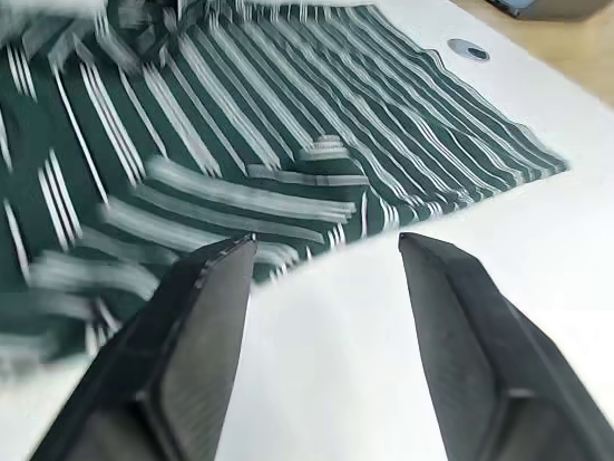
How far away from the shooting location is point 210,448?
6.9 cm

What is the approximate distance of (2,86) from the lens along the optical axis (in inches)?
8.80

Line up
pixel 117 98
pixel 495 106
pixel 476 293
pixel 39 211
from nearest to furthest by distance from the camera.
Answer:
1. pixel 476 293
2. pixel 39 211
3. pixel 117 98
4. pixel 495 106

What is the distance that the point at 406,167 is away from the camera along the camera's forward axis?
26.7 centimetres

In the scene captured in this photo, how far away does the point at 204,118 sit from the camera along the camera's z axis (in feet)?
0.825

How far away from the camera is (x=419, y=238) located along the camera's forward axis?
92 millimetres

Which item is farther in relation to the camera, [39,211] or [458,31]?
[458,31]

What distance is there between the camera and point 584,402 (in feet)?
0.162

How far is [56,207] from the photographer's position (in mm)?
180

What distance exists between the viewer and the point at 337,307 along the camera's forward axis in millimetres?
180

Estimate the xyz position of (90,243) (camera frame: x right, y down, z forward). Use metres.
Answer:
(-0.107, 0.007, 0.171)

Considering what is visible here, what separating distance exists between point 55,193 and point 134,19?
0.647ft

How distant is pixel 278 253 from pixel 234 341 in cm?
10.7

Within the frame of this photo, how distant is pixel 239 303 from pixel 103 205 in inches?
5.39

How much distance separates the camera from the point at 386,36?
41.9cm

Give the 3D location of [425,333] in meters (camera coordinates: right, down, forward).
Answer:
(0.029, 0.025, 0.081)

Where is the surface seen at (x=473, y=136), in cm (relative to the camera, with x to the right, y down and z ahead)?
(15.7, -8.8, 31.7)

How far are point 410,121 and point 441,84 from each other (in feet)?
0.315

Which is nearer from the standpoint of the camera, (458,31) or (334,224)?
(334,224)

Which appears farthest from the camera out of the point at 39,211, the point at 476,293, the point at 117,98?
the point at 117,98

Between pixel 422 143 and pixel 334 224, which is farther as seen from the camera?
pixel 422 143

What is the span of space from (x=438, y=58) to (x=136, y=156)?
365 millimetres

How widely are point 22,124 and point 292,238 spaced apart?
17.6cm
